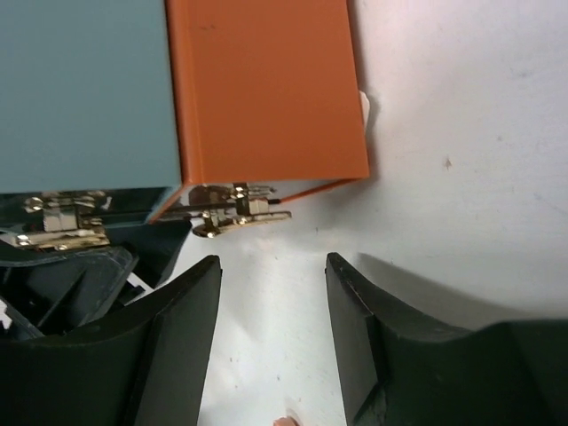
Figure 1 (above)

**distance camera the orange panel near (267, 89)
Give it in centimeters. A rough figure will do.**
12 cm

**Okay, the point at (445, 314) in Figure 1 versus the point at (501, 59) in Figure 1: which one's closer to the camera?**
the point at (501, 59) in Figure 1

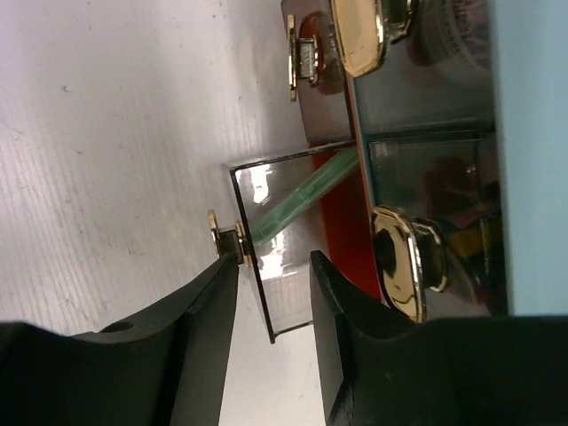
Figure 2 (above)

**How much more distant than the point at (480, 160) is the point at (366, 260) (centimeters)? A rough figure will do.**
13 cm

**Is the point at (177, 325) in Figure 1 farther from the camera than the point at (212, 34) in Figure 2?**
no

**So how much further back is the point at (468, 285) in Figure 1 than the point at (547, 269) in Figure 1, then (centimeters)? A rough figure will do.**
2 cm

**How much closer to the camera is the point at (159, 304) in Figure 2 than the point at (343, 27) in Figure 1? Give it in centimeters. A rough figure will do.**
5 cm

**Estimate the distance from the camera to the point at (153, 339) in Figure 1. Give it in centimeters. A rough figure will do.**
7 cm

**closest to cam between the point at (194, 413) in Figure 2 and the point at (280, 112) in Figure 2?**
the point at (194, 413) in Figure 2

